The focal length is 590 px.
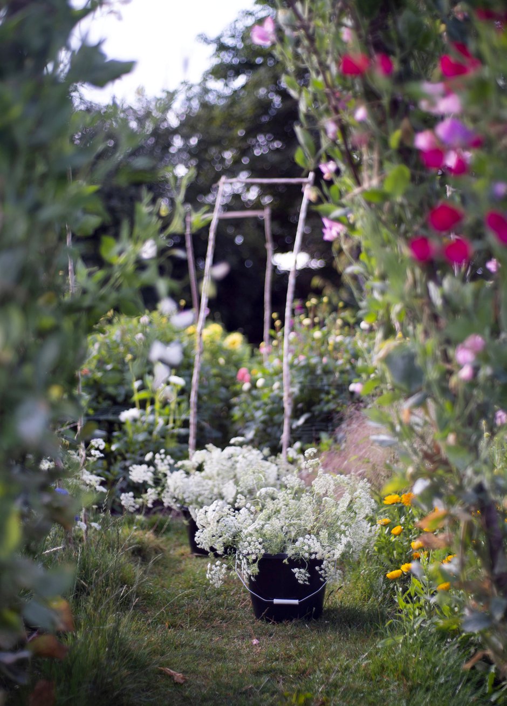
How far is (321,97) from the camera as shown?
1569mm

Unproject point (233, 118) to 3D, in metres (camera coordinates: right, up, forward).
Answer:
(-0.47, 5.50, 13.89)

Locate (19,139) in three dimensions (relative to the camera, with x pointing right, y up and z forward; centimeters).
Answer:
(-42, 38, 106)

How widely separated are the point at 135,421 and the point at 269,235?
2.63 meters

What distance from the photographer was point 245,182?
432 centimetres

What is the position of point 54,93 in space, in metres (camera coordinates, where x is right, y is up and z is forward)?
(-0.38, 0.50, 1.13)

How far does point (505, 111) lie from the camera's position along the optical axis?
3.47ft

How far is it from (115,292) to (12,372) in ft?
1.13

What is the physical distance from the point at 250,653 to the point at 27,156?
1912mm

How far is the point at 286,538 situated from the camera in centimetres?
250

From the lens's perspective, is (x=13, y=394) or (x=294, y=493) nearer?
(x=13, y=394)

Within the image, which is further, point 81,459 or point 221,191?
point 221,191

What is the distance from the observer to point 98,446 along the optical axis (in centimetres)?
306

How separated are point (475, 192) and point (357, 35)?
0.61m

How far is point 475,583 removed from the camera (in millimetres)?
1547

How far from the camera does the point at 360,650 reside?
87.0 inches

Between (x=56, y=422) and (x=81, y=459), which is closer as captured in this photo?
(x=56, y=422)

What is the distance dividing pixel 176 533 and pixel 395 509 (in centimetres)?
160

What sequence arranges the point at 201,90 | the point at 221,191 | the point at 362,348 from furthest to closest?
1. the point at 201,90
2. the point at 221,191
3. the point at 362,348

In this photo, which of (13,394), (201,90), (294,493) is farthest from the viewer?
(201,90)

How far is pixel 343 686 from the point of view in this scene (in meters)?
1.91

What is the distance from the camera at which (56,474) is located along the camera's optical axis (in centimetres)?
144

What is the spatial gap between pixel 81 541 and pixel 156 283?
6.60 ft
